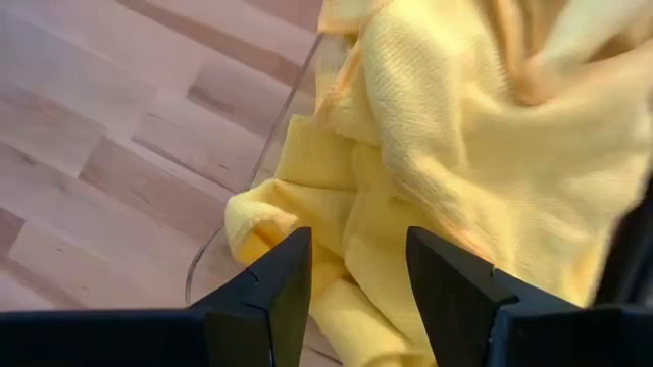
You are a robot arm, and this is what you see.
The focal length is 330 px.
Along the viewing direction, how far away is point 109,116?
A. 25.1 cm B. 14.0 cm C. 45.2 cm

A. 25.1 cm

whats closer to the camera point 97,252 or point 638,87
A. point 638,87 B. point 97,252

A. point 638,87

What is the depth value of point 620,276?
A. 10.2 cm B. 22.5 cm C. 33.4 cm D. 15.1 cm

B. 22.5 cm

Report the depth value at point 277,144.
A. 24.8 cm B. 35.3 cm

A. 24.8 cm

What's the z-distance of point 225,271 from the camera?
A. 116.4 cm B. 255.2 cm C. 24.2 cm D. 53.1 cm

C. 24.2 cm

